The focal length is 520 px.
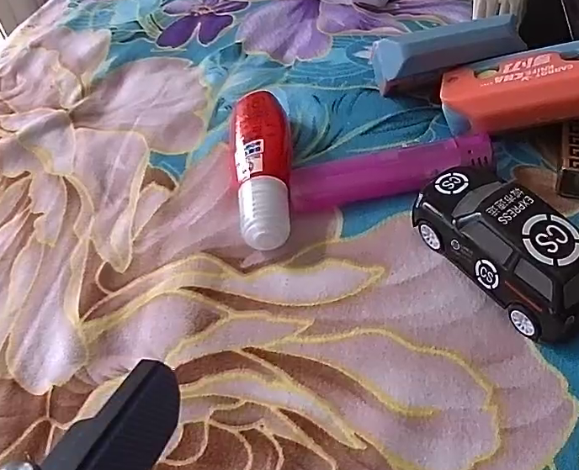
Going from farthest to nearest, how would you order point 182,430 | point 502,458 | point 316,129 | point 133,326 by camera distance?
point 316,129, point 133,326, point 182,430, point 502,458

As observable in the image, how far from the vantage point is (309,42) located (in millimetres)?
283

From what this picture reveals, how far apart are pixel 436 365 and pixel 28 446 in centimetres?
15.4

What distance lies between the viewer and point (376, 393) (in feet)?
0.498

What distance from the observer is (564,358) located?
141mm

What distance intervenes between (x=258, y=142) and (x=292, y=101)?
50 millimetres

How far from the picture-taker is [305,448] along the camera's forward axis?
0.148 m

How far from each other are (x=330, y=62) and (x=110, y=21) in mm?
203

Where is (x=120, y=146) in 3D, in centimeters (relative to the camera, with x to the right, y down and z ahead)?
(-9.0, -4.5, 25.9)

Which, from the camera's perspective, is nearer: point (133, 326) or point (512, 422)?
point (512, 422)

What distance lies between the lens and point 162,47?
0.318 metres

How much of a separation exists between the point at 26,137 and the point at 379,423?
256 mm

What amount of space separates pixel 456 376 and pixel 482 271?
3.4 cm

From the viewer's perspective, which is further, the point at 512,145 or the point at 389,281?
the point at 512,145

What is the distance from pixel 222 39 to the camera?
30.6 centimetres

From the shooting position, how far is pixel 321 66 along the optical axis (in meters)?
0.265

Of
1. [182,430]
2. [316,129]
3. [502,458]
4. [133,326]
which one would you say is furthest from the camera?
[316,129]

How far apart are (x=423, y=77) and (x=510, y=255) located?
4.19 inches

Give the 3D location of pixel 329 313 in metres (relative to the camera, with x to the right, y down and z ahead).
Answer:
(0.013, 0.027, 0.174)

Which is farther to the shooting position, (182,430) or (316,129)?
(316,129)

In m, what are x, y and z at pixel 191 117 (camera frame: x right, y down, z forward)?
(-0.052, -0.059, 0.258)

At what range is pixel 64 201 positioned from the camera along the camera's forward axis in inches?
9.72

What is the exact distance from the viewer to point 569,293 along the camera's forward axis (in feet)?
0.429
